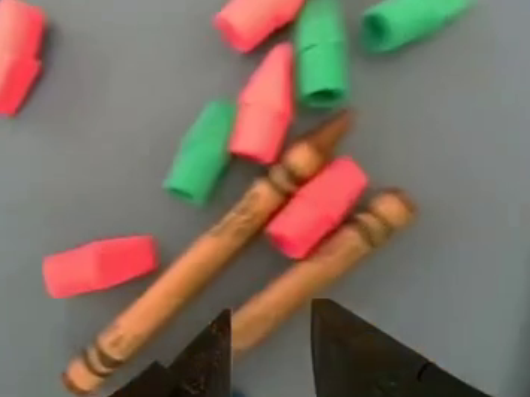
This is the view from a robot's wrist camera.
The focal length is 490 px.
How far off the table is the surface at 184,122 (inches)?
0.0
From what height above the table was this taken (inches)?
4.7
